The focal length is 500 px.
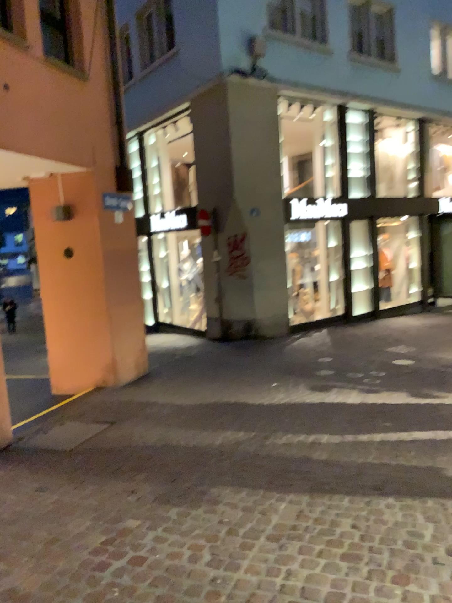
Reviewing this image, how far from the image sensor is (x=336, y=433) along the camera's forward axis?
435 centimetres

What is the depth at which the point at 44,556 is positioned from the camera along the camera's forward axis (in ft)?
8.49

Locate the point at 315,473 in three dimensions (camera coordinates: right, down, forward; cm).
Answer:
(64, 126, 354)

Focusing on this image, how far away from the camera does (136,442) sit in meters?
4.29

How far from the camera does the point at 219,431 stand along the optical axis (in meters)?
4.54

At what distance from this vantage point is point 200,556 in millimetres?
2555

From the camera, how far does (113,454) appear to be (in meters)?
4.03

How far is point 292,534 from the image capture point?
274 centimetres

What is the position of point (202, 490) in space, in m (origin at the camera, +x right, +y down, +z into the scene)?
(-0.15, 1.30, 3.35)

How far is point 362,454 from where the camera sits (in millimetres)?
3852

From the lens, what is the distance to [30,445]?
4.28 metres

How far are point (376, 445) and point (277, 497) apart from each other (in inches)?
47.8

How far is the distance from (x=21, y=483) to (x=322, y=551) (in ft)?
7.13

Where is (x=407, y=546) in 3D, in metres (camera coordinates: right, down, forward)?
(0.93, 1.29, 2.57)
